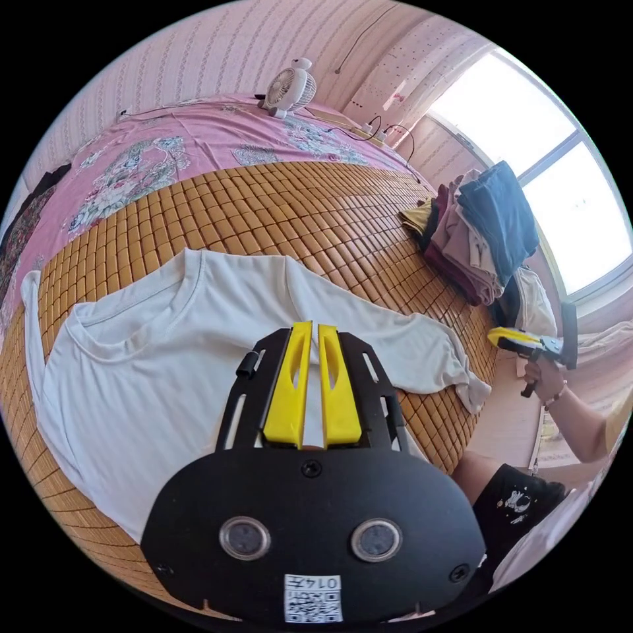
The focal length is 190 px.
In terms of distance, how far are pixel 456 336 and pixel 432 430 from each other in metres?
0.25

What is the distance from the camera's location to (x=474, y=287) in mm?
408

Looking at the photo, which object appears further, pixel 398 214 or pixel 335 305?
pixel 398 214

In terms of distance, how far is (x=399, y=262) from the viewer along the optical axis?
41.0 cm

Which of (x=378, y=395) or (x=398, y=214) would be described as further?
(x=398, y=214)

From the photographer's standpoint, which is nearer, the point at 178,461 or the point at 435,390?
the point at 178,461

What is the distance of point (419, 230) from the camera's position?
46.0 cm

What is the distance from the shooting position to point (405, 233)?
0.47m

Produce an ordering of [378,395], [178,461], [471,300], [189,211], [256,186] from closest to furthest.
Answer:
1. [378,395]
2. [178,461]
3. [189,211]
4. [256,186]
5. [471,300]

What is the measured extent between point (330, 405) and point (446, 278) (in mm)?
583

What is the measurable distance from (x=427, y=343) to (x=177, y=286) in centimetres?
47.2

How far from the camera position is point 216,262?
247 mm

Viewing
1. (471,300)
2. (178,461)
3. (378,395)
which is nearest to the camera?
(378,395)

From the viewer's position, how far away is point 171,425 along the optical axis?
0.551 ft

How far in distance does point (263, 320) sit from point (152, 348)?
0.16 meters

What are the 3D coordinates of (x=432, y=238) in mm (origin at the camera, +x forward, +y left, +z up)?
(399, -296, 220)

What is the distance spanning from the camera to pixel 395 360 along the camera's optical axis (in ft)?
1.04

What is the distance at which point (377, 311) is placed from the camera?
0.33 m

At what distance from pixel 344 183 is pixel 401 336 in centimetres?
44.8

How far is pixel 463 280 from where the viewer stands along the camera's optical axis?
42.0 centimetres

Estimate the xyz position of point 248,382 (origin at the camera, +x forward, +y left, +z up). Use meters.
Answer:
(0.078, 0.031, -0.026)

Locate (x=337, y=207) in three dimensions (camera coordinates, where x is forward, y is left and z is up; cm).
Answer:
(39.1, -4.8, 27.5)

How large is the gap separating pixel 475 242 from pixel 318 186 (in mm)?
428
